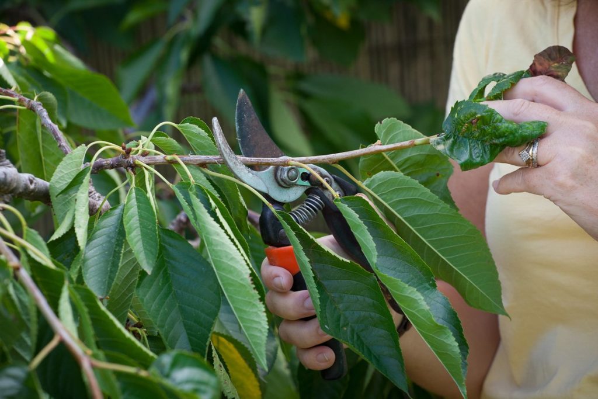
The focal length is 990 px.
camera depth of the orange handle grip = 72 cm
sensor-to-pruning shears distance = 73 cm
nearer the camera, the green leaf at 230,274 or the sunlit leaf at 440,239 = the green leaf
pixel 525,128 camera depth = 67 cm
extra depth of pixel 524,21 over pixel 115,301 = 27 cm
